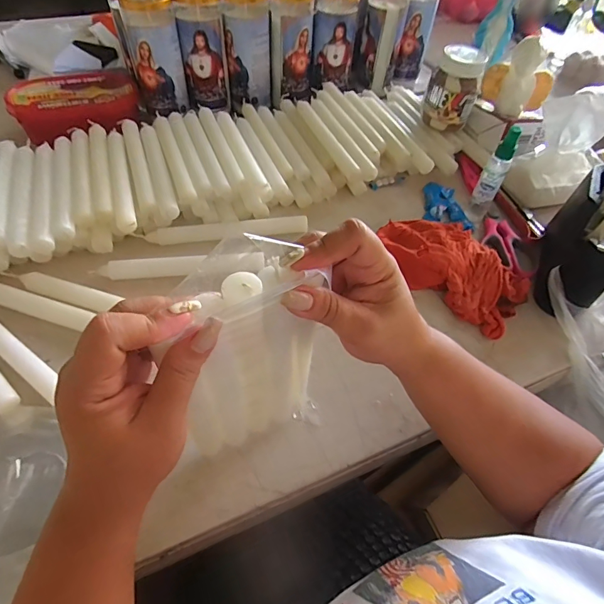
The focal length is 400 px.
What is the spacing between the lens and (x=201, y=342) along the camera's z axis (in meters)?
0.202

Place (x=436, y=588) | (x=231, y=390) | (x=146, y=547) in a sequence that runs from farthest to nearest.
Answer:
(x=146, y=547)
(x=231, y=390)
(x=436, y=588)

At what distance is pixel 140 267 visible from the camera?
0.482 metres

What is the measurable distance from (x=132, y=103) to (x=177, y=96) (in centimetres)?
7.5

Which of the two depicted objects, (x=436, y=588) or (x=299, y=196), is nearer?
(x=436, y=588)

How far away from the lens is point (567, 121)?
575 mm

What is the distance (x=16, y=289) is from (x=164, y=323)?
36.8 cm

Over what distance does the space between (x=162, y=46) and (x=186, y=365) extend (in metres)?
0.610

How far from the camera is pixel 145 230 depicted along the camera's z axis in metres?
0.520

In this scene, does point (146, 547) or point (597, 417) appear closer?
point (146, 547)

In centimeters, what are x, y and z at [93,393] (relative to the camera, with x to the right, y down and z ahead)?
(-9.7, 4.3, 18.5)

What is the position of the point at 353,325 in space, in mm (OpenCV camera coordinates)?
(31, 14, 244)

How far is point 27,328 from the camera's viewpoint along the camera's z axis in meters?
0.427

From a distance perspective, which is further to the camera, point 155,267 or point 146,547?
point 155,267

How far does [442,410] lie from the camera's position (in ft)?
1.002

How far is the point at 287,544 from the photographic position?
0.508m

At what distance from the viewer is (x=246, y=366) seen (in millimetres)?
273

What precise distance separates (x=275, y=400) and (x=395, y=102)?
628 millimetres

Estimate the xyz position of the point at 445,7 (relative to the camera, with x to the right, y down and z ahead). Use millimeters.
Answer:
(418, -859, 1158)

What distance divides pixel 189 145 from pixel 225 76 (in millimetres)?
208

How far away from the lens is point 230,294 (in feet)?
0.707

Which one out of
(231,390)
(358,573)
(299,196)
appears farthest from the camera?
(299,196)

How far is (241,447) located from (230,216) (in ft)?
1.014
